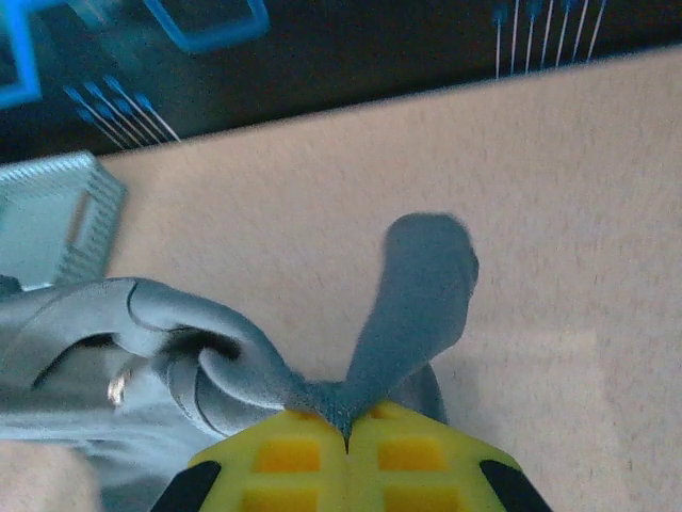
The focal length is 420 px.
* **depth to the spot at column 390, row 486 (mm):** 58
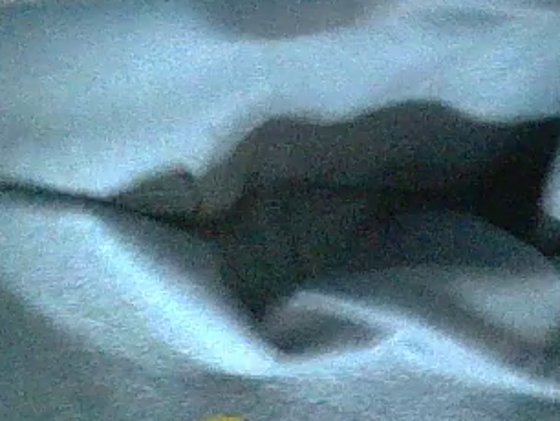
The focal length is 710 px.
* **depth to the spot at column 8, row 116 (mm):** 154
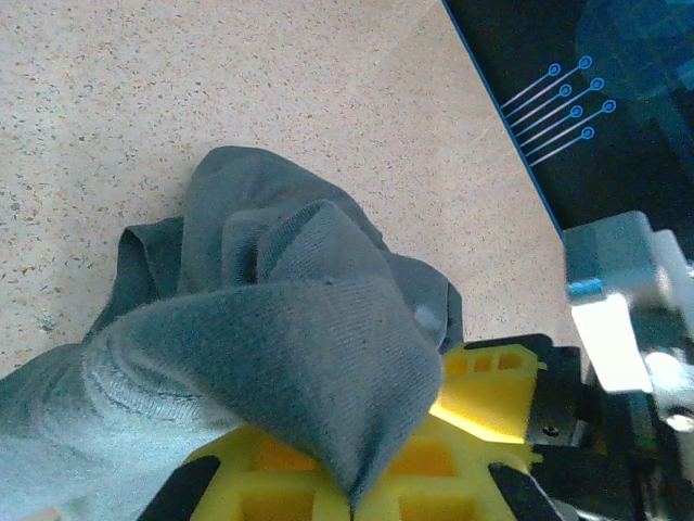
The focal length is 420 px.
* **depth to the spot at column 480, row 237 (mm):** 515
